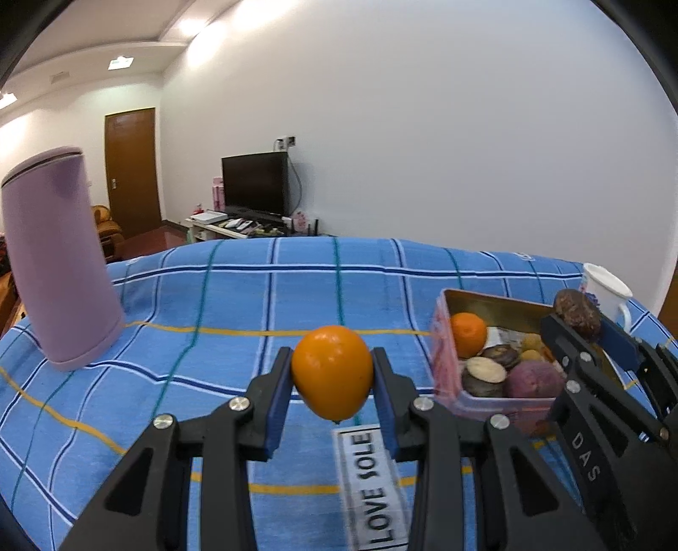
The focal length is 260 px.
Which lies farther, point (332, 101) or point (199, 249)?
point (332, 101)

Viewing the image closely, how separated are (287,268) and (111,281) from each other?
0.765ft

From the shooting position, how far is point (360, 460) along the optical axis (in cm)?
14.4

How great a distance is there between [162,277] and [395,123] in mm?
1328

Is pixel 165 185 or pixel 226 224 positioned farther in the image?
pixel 165 185

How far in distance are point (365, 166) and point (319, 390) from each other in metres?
1.457

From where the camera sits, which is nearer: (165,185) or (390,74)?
(390,74)

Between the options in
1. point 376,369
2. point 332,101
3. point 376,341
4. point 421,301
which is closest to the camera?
point 376,369

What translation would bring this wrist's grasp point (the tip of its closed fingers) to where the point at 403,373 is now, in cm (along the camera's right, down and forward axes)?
(6.4, 3.9, 8.6)

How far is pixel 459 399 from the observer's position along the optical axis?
0.465ft

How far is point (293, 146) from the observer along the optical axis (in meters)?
1.572

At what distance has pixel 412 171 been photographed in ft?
3.912

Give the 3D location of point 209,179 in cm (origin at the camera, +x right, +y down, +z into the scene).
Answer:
(-130.3, -117.4, 234.9)

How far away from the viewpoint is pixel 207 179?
7.740ft

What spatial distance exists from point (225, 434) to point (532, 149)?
1.349 meters

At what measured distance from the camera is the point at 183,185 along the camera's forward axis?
109.83 inches

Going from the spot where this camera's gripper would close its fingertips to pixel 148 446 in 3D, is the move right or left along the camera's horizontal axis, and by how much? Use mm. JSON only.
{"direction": "left", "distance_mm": 51}

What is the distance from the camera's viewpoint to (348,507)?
113 millimetres

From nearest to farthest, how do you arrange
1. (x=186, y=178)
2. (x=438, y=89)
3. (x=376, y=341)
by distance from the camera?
1. (x=376, y=341)
2. (x=438, y=89)
3. (x=186, y=178)

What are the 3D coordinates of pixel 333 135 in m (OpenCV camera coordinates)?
(0.010, -0.932, 1.373)

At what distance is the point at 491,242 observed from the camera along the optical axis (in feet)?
3.533

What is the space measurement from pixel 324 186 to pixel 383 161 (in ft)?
1.448

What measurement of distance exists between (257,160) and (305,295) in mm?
1707

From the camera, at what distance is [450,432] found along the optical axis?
0.198 feet

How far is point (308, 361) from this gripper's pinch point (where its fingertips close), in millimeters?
33

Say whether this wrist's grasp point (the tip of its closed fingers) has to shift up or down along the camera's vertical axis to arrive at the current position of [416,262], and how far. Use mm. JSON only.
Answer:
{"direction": "up", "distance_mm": 70}

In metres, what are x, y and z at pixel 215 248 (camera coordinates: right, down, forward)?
(-0.153, -0.054, 0.311)
